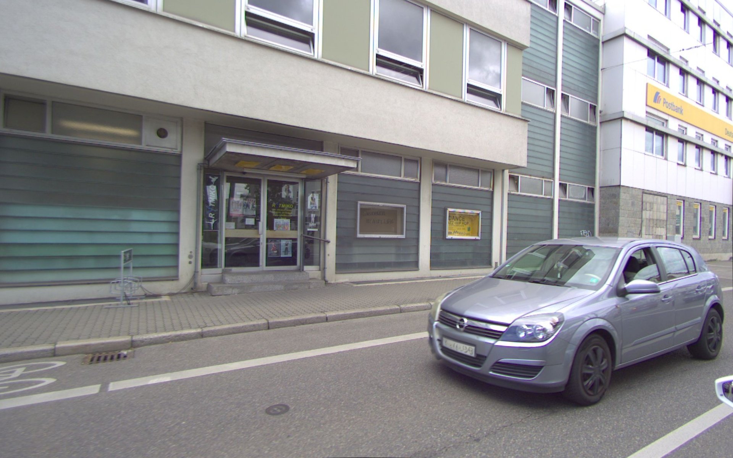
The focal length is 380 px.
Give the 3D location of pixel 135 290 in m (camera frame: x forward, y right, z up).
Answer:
(7.76, -4.83, -1.17)

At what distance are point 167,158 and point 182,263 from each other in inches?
86.6

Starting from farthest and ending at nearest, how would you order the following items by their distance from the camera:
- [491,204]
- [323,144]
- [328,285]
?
1. [491,204]
2. [323,144]
3. [328,285]

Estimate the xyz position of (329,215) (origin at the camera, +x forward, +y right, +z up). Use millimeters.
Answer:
(10114, -1078, 424)

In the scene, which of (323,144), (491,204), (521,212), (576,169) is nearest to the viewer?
(323,144)

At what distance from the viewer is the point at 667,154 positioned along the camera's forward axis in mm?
19351

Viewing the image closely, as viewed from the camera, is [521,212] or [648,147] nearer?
[521,212]

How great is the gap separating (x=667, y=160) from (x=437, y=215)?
15.3 metres

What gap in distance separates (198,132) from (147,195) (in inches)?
67.3

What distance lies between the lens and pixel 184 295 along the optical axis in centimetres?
794

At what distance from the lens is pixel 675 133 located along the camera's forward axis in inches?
769

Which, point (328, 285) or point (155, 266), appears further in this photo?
point (328, 285)

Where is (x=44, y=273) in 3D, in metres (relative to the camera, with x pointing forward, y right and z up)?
(7.09, -6.14, -0.76)

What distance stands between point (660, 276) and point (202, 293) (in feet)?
25.9

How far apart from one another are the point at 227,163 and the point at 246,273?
2404mm

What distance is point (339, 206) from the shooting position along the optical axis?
34.0ft

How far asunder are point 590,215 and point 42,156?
1917 cm

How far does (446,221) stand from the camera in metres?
12.9

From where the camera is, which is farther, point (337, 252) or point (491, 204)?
point (491, 204)

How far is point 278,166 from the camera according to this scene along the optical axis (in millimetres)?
8721

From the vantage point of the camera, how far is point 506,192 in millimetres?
14135

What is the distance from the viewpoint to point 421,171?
1182cm

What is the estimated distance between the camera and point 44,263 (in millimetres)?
7081
